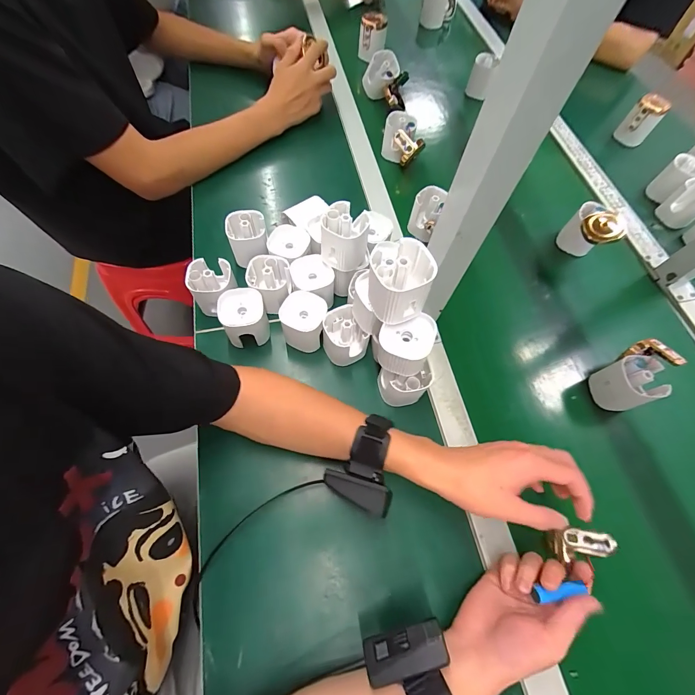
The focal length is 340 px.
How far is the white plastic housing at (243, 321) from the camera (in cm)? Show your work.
Endpoints: (241, 287), (241, 348)
Real size ≈ 7.9 cm
Size in pixels = 348 - 287 = 61 px
Distance from the camera = focal length × real size / size in pixels = 340 × 7.9 / 61 = 44.0 cm
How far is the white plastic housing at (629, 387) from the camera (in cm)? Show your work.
Endpoints: (589, 393), (664, 367)
Real size ≈ 10.2 cm
Size in pixels = √((664 - 589)² + (393 - 367)²) = 79 px
Distance from the camera = focal length × real size / size in pixels = 340 × 10.2 / 79 = 43.9 cm
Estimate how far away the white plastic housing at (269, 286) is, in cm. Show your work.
Endpoints: (269, 254), (269, 314)
Real size ≈ 8.2 cm
Size in pixels = 314 - 254 = 60 px
Distance from the camera = focal length × real size / size in pixels = 340 × 8.2 / 60 = 46.5 cm
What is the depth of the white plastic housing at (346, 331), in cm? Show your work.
Endpoints: (346, 304), (346, 366)
Real size ≈ 8.1 cm
Size in pixels = 366 - 304 = 62 px
Distance from the camera = focal length × real size / size in pixels = 340 × 8.1 / 62 = 44.4 cm
